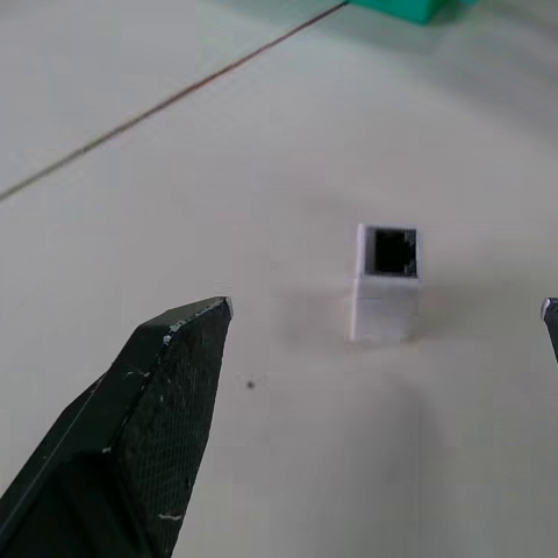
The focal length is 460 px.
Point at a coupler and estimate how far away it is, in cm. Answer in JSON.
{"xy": [387, 284], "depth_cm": 11.9}
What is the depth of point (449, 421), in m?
0.123
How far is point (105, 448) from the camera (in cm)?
5.6
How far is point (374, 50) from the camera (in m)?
0.225
